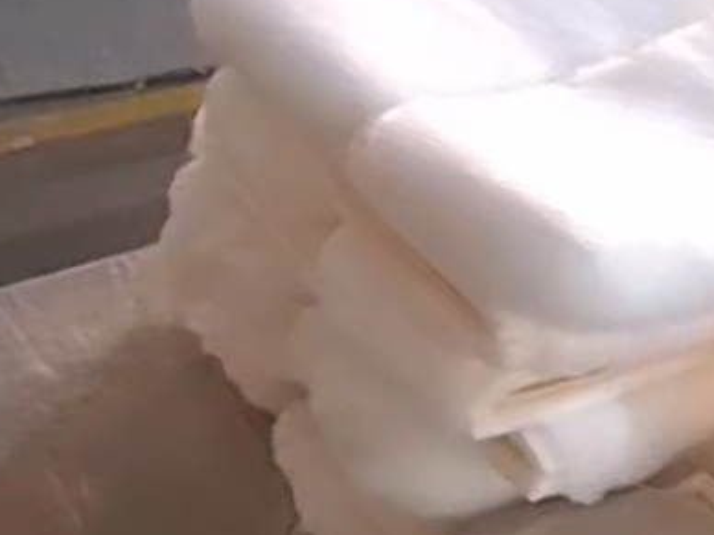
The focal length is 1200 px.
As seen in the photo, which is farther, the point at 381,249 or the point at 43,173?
the point at 43,173

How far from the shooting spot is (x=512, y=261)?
0.656 meters

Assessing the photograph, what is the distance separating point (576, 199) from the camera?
66.6 cm

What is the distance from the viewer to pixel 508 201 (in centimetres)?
65.0

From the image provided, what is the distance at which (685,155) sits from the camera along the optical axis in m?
0.764

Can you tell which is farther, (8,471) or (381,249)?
(8,471)

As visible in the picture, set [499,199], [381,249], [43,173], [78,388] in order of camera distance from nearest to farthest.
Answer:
[499,199], [381,249], [78,388], [43,173]

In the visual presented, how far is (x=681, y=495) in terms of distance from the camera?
2.650ft

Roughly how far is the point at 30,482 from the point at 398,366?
35.6 centimetres

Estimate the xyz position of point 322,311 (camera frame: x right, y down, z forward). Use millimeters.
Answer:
(-24, 31, 881)

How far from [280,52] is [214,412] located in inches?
14.87

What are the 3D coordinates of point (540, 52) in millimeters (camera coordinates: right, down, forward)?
(133, -156, 859)

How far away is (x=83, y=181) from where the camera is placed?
2.589m

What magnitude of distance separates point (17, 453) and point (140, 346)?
0.506 ft

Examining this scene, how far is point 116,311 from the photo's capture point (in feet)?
3.808

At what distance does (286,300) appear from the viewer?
91.9cm

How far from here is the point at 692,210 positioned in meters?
0.692

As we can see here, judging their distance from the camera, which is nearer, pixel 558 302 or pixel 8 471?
pixel 558 302

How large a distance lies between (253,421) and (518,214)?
1.471 ft

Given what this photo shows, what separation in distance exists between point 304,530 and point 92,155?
185.1 cm

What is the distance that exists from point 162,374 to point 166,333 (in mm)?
55

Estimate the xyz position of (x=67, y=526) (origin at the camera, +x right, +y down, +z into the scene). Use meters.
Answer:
(-0.219, 0.196, 0.956)

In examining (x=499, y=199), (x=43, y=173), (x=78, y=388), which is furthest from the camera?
(x=43, y=173)
